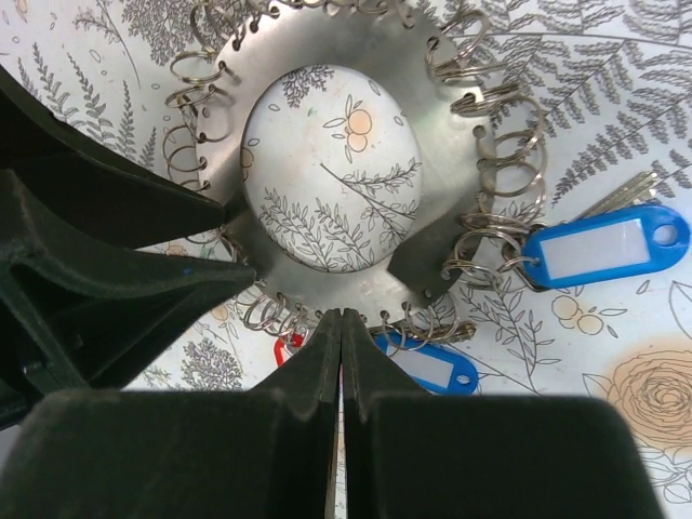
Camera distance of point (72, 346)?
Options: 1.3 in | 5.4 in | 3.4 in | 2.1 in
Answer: 5.4 in
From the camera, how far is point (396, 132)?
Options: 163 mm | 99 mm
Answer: 163 mm
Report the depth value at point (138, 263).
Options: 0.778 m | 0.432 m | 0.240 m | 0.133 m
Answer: 0.133 m
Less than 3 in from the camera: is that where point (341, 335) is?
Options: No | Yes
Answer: No
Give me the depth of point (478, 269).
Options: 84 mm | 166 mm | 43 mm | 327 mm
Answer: 166 mm
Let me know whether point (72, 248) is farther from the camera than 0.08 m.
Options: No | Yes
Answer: Yes
